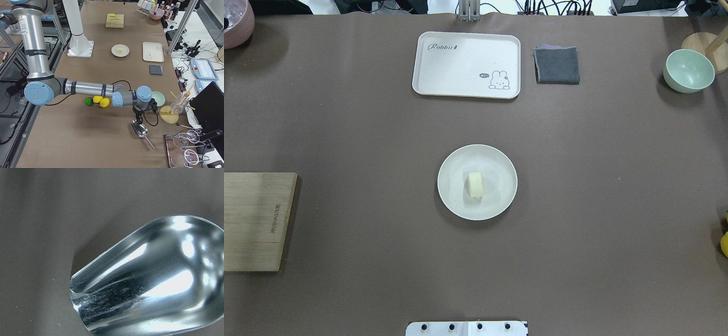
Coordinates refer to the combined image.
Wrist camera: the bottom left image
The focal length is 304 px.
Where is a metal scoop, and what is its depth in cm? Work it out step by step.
Pixel: (160, 278)
Opposite edges: (168, 216), (191, 330)
Span in pixels = √((191 − 168)² + (330 − 216)²) = 116 px
Physical span ≈ 9.7 cm
Depth = focal length × physical span ÷ span in pixels = 304 × 9.7 ÷ 116 = 25.4 cm
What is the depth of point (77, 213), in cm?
28.9
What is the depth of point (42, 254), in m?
0.289
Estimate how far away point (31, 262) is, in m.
0.289
